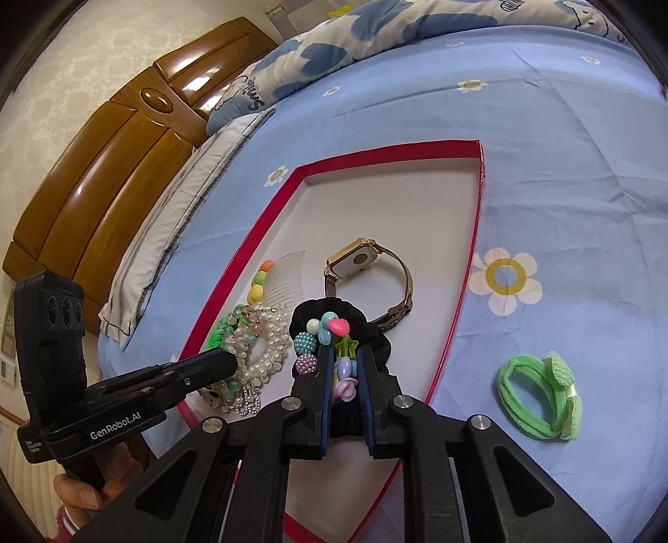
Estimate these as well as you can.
**Question:** What's the distance between the spot at pixel x=327, y=362 and the spot at pixel x=557, y=295, in cm? Leave out the unit.
**Answer:** 12.8

**Question:** What's the distance between the spot at pixel x=240, y=78 and the spot at pixel x=552, y=198, in cm? Leave out the unit.
**Answer:** 105.2

**Question:** What's the distance between the spot at pixel x=244, y=275 and the spot at pixel x=308, y=75, in cm? Leave out the unit.
**Answer:** 69.9

**Question:** Which has the larger distance to the camera, the spot at pixel x=423, y=130 or the spot at pixel x=557, y=295?
**Answer:** spot at pixel x=423, y=130

**Question:** How far does the spot at pixel x=552, y=198 lie from the point of view of this shot, in cm? Leave out the unit.
**Answer:** 12.7

